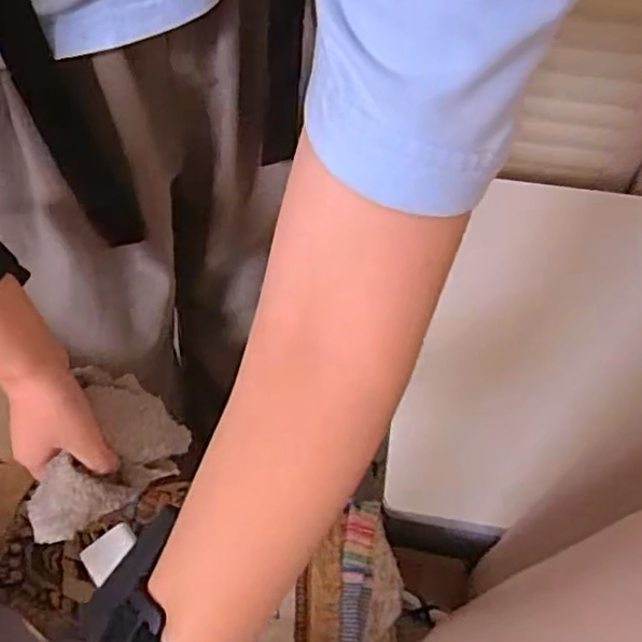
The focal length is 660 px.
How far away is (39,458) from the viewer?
429 millimetres

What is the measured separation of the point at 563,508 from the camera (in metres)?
0.658

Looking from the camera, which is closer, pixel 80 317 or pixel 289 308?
pixel 289 308

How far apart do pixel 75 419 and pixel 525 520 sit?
1.579 ft

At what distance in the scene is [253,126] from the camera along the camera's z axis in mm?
522

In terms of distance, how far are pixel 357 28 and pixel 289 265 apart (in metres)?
0.081

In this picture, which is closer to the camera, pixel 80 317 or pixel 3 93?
pixel 3 93

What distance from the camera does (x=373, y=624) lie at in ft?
1.710

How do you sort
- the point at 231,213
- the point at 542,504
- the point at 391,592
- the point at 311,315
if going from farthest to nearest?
the point at 542,504, the point at 231,213, the point at 391,592, the point at 311,315

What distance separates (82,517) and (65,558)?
0.142m

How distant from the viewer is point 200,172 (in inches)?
21.86

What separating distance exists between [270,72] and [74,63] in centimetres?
13.9

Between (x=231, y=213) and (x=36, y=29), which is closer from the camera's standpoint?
(x=36, y=29)

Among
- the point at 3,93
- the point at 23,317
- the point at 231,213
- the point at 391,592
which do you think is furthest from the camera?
the point at 231,213

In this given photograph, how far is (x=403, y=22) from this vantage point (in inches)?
7.04

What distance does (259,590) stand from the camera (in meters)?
0.242

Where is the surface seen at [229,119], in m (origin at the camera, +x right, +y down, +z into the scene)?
(-0.072, -0.159, 0.514)

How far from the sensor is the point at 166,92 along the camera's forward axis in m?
0.482

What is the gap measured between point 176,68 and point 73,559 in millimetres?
412

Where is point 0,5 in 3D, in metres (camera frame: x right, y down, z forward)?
(-0.190, -0.187, 0.382)

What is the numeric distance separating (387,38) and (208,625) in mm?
211

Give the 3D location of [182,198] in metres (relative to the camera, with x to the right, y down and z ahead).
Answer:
(-0.123, -0.108, 0.578)

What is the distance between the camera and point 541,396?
70.6 cm
